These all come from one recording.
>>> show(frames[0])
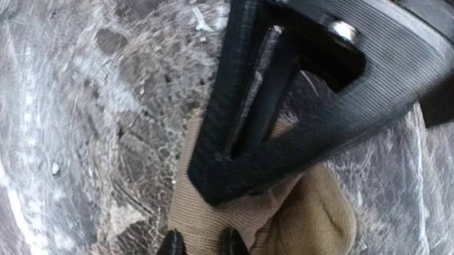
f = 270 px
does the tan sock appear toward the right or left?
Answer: right
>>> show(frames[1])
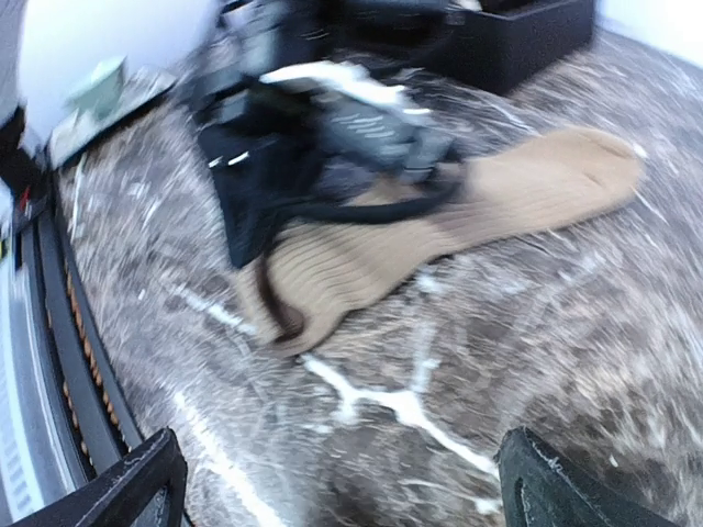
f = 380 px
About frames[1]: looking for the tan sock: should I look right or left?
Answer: right
